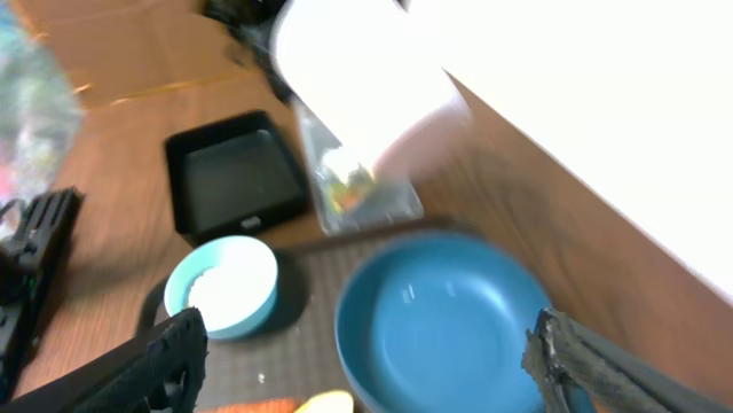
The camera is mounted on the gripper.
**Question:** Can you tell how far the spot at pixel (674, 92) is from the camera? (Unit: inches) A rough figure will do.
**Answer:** 15 in

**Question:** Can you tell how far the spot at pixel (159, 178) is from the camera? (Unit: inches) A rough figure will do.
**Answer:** 25 in

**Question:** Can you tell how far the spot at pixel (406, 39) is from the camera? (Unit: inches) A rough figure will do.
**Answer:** 6 in

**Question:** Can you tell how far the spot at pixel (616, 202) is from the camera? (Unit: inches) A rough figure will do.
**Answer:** 19 in

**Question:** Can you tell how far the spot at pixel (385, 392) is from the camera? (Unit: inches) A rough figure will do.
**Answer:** 14 in

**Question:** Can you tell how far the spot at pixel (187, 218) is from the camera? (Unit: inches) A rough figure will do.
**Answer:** 22 in

